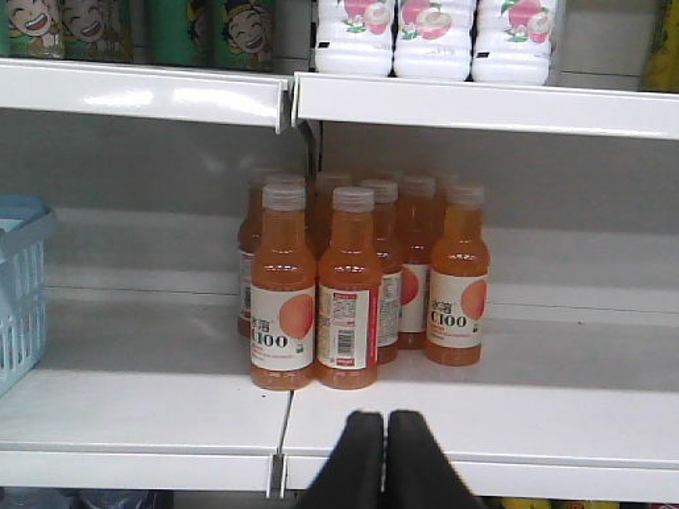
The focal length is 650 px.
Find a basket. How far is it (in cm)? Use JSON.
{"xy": [1, 343], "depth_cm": 58.2}
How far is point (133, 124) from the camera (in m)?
0.788
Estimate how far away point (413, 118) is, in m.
0.451
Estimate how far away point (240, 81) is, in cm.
44.3
